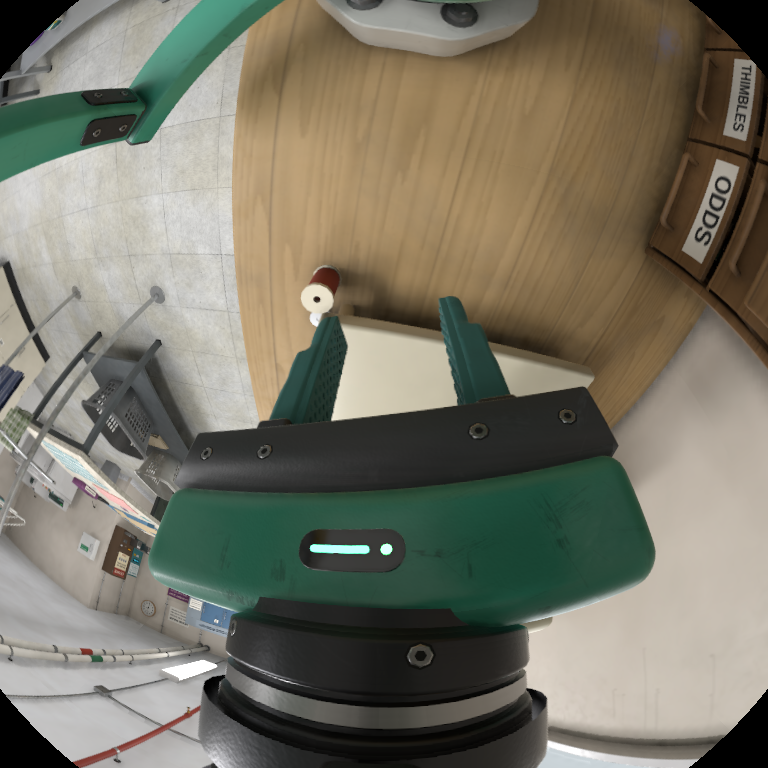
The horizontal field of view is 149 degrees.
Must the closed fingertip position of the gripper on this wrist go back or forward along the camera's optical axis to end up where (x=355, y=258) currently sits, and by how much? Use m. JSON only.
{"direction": "forward", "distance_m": 0.119}

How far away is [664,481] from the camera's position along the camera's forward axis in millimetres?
298

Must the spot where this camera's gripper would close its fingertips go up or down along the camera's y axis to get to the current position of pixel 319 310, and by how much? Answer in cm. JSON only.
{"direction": "up", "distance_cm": 3.5}

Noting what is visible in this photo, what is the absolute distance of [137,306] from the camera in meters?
1.240

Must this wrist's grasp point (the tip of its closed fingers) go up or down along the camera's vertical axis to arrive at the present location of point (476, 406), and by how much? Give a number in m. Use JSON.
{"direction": "down", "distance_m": 0.037}

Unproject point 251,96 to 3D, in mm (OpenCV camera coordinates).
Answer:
(-114, -248, 149)

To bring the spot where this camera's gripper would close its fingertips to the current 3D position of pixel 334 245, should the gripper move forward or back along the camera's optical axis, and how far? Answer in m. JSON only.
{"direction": "forward", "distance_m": 0.109}

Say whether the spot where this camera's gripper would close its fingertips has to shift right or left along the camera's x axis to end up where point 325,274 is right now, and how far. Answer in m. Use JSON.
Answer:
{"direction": "left", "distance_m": 0.058}

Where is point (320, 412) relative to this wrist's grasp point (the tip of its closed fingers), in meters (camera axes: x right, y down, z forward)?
(-0.027, 0.042, -0.042)

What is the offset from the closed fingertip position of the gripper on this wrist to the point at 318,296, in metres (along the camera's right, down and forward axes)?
(-0.061, -0.045, 0.098)

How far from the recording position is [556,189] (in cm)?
19.9

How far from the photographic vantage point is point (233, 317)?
1.314 m

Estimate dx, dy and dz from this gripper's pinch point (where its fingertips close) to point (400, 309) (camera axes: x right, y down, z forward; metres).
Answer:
(0.014, -0.048, 0.158)

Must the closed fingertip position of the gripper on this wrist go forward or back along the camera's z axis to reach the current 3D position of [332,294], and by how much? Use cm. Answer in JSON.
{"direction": "forward", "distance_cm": 9.8}

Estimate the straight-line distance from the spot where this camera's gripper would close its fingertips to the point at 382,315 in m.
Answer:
0.170

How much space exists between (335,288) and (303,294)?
0.107 feet

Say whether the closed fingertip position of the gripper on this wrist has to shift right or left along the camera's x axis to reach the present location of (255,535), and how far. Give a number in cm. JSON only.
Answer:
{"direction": "left", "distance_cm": 2.9}

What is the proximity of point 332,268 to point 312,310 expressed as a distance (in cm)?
5.1

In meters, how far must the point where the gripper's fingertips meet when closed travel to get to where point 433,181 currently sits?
0.161

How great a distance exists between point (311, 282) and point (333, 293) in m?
0.023
